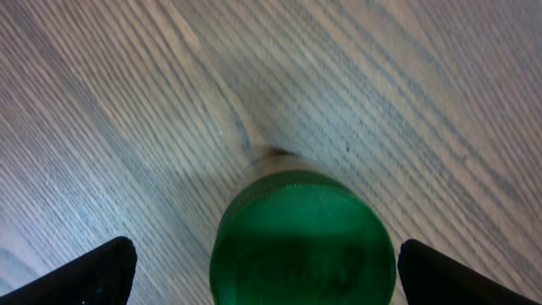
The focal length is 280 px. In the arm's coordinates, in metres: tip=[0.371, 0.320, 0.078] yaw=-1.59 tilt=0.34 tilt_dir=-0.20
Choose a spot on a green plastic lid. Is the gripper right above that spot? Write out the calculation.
Green plastic lid: at (303, 249)
Where the gripper would land: (267, 252)
Error right in the image: about 0.012 m
Error up in the image: about 0.002 m
Image right, in the arm's axes = (cos(yaw), sin(yaw)) = (cos(-1.59), sin(-1.59)) = (-0.019, -1.000)
Image up, in the arm's axes = (-sin(yaw), cos(yaw)) = (1.000, -0.019)
Move = error right * image right + error up * image up = 0.012 * (-0.019, -1.000) + 0.002 * (1.000, -0.019) = (0.002, -0.012) m
Goal = tip + move = (0.371, 0.320) + (0.002, -0.012) = (0.373, 0.308) m
Length of the move = sqrt(0.002^2 + (-0.012)^2) = 0.012 m
Lined up (within 0.02 m)? 0.012 < 0.02, so yes
